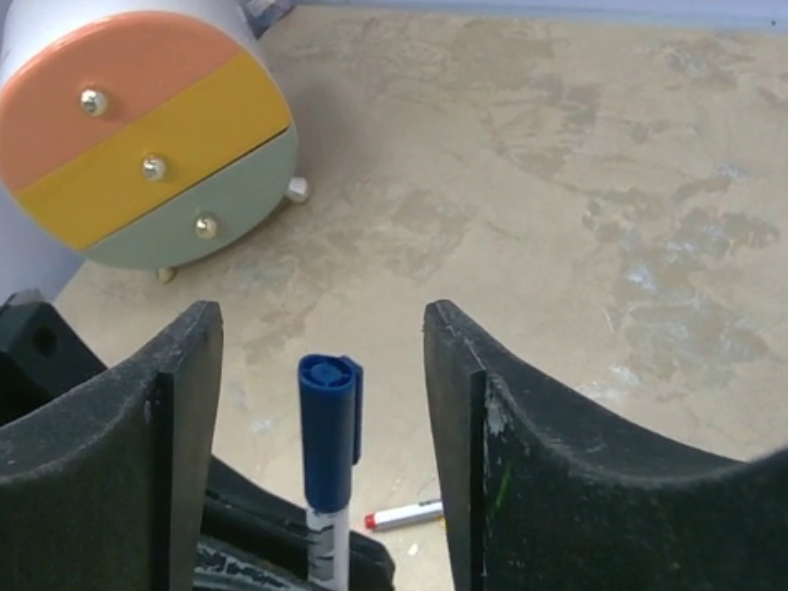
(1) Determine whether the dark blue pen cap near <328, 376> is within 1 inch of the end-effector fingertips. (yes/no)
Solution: yes
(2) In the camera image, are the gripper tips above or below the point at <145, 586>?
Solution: above
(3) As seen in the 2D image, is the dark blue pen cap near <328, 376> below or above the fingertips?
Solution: below
